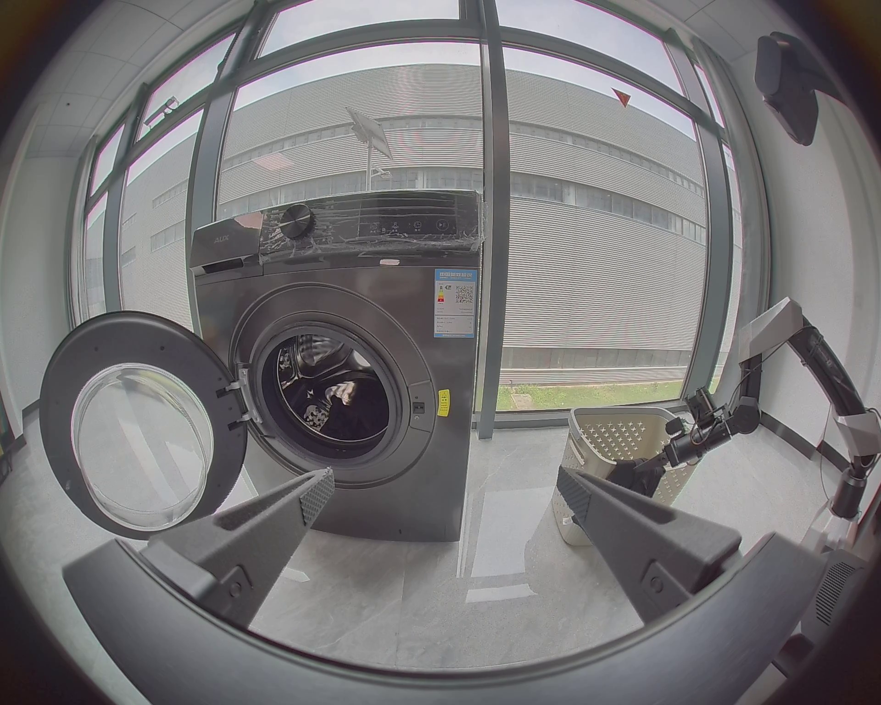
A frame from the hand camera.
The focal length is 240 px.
Input: Quick one: is the white label near column 454, row 285 under 13cm wide?
Output: yes
Input: Which would the camera see as farther away: the white label near column 454, row 285 or the cream laundry basket near column 607, row 434?
Output: Of the two, the white label near column 454, row 285 and the cream laundry basket near column 607, row 434, the farther is the cream laundry basket.
Input: How long is the white label near column 454, row 285 physically? I need it in cm. Round it.
Output: The object referred to as the white label near column 454, row 285 is roughly 11cm long.
